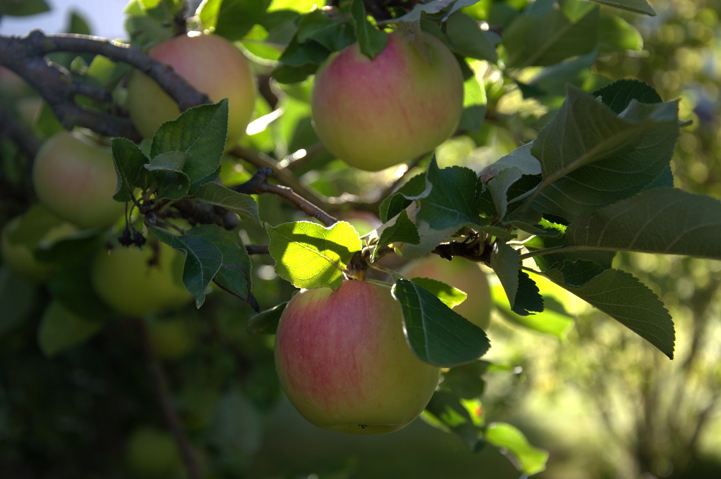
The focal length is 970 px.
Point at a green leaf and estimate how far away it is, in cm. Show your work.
Location: (600, 152)
Edges: (534, 193), (677, 116)
Span in the image = sqrt((677 - 534)**2 + (193 - 116)**2) = 162 px
Physical span ~ 6.8 cm
Depth = focal length * physical span / span in the image = 970 * 6.8 / 162 = 40.7 cm
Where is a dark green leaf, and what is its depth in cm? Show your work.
Location: (626, 305)
Edges: (552, 269), (675, 334)
Span in the image = sqrt((675 - 552)**2 + (334 - 269)**2) = 139 px
Physical span ~ 6.2 cm
Depth = focal length * physical span / span in the image = 970 * 6.2 / 139 = 43.3 cm
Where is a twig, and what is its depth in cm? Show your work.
Location: (283, 193)
Edges: (249, 179), (337, 220)
Span in the image = sqrt((337 - 249)**2 + (220 - 179)**2) = 97 px
Physical span ~ 5.0 cm
Depth = focal length * physical span / span in the image = 970 * 5.0 / 97 = 50.0 cm
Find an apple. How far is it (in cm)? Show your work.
Location: (350, 359)
Edges: (291, 299), (409, 421)
Span in the image = sqrt((409 - 291)**2 + (421 - 299)**2) = 170 px
Physical span ~ 8.0 cm
Depth = focal length * physical span / span in the image = 970 * 8.0 / 170 = 45.6 cm
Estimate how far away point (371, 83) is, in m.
0.55
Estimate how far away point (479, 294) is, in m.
0.64
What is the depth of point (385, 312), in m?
0.46
